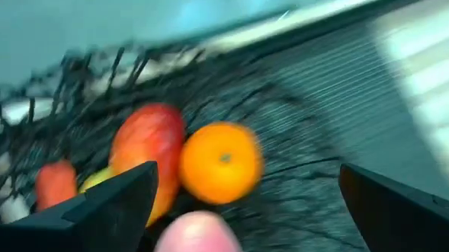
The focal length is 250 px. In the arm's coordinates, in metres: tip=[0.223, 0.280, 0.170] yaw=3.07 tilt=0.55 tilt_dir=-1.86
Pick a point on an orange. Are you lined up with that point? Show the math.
Orange: pixel (220, 167)
Where the gripper would land: (225, 176)
Offset right in the picture ≈ -0.005 m
Offset up in the picture ≈ 0.009 m
Picture right, in the arm's axes = (cos(yaw), sin(yaw)) = (cos(3.07), sin(3.07)) = (-0.997, 0.072)
Picture up, in the arm's axes = (-sin(yaw), cos(yaw)) = (-0.072, -0.997)
Move = offset right * picture right + offset up * picture up = -0.005 * (-0.997, 0.072) + 0.009 * (-0.072, -0.997) = (0.004, -0.009) m
Target = tip + move = (0.223, 0.280) + (0.004, -0.009) = (0.227, 0.271) m
Distance to move = sqrt(0.004^2 + (-0.009)^2) = 0.010 m
Lined up (within 0.02 m)? 0.010 < 0.02, so yes
